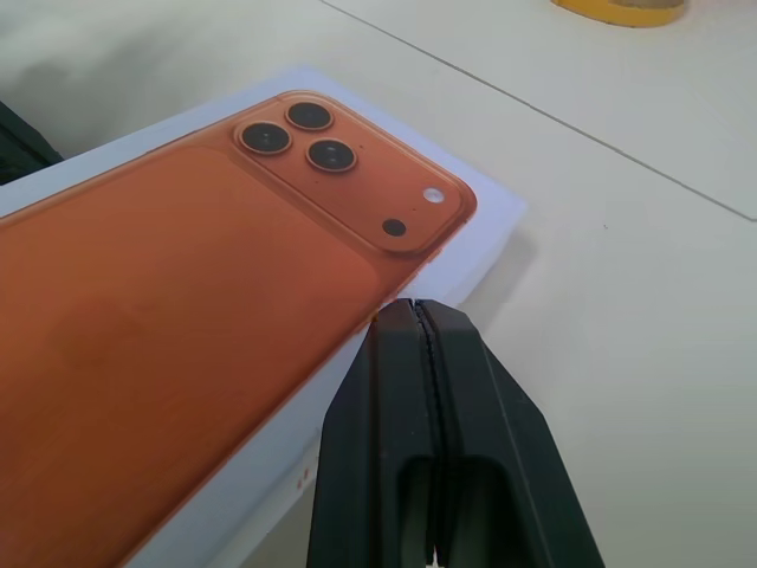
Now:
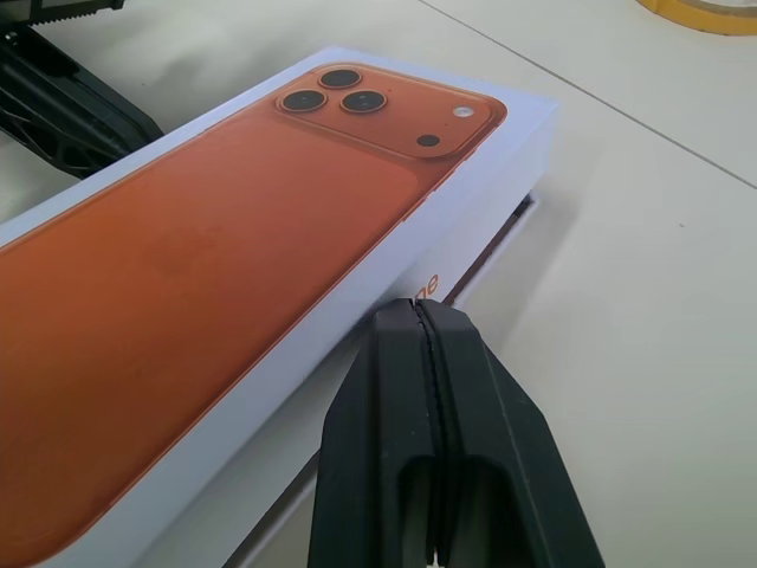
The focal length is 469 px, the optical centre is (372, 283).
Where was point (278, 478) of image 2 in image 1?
out of view
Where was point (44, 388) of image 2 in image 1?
out of view
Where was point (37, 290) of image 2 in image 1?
out of view
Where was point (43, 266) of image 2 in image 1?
out of view
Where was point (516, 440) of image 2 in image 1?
on the gripper
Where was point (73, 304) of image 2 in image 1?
out of view
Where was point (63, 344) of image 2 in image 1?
out of view
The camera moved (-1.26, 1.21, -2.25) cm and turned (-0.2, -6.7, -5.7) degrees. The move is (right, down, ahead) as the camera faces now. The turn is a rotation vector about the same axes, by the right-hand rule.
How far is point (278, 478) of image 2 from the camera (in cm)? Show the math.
Match in image 1: out of view, so can't triangulate
Estimated depth: about 9.2 cm
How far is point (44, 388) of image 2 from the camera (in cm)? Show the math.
Match in image 1: out of view, so can't triangulate
Estimated depth: about 8.1 cm
